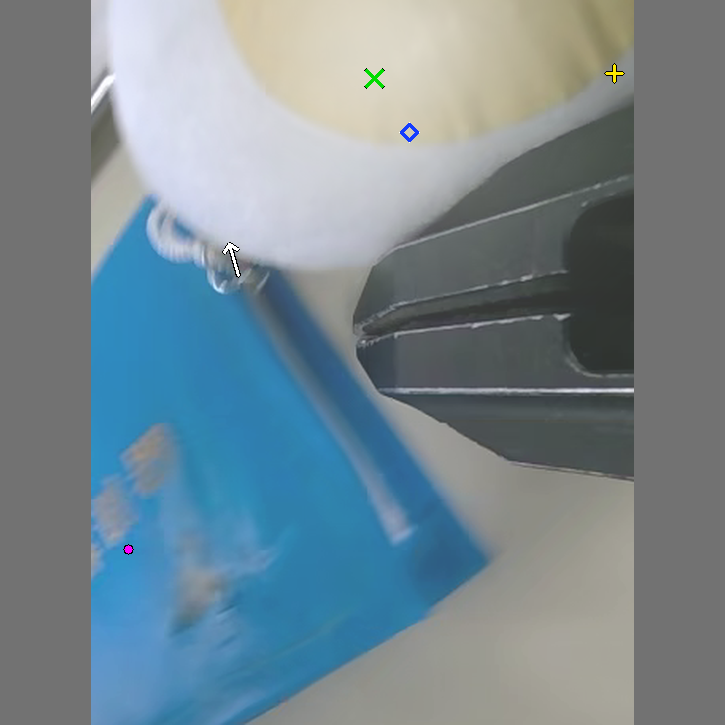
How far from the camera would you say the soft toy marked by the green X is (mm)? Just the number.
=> 63
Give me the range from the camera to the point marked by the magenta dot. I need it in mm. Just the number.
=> 123
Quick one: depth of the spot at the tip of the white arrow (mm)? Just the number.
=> 74
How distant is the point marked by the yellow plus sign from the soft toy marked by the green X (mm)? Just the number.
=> 22
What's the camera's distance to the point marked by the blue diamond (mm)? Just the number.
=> 64
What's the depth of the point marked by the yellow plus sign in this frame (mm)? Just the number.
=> 58
